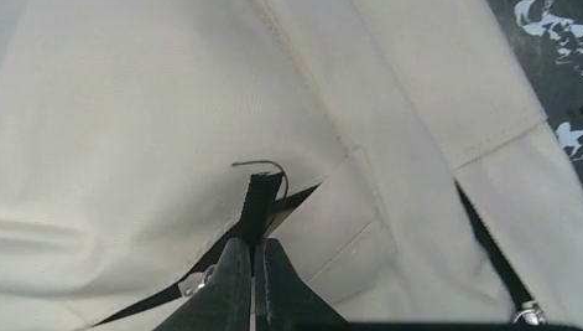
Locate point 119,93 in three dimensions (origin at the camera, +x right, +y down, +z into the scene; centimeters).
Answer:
(-7.1, -2.9, 21.8)

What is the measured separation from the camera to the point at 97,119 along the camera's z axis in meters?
0.22

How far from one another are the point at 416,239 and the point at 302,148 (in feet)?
0.20

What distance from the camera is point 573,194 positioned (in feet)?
0.77

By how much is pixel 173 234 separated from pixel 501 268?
0.453 ft

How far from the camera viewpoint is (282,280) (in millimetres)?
106

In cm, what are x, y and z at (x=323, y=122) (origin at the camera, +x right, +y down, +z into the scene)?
(1.3, -1.8, 22.4)

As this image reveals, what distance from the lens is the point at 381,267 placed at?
219 mm

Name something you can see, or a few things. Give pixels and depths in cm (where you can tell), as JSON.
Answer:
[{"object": "beige straps", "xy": [431, 37], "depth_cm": 23.6}, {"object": "black webbing strap", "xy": [261, 201]}]

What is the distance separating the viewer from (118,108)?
21.7cm

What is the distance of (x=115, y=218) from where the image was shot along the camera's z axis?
20.9 centimetres

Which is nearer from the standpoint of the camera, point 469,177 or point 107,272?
point 107,272

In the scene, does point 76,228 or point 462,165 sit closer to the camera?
point 76,228

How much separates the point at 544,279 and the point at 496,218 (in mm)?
33

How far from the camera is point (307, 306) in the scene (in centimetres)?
9.3

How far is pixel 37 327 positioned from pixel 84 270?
0.03 metres

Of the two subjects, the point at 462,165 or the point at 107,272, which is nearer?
the point at 107,272

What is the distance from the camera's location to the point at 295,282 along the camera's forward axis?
10.6 centimetres
